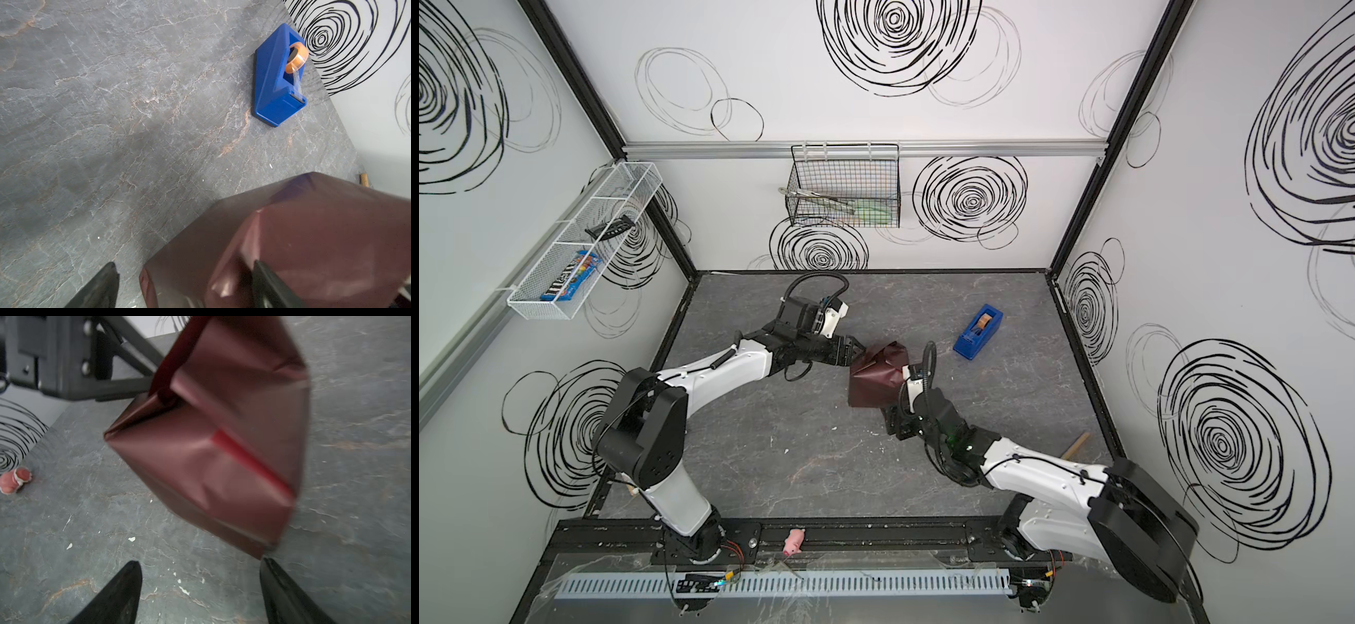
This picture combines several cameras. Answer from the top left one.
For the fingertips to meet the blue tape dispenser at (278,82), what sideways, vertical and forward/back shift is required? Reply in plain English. 151 millimetres to the right, 67 millimetres up and 258 millimetres forward from the fingertips.
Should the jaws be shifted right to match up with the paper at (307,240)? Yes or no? yes
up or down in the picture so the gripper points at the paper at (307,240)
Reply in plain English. Up in the wrist-cam view.
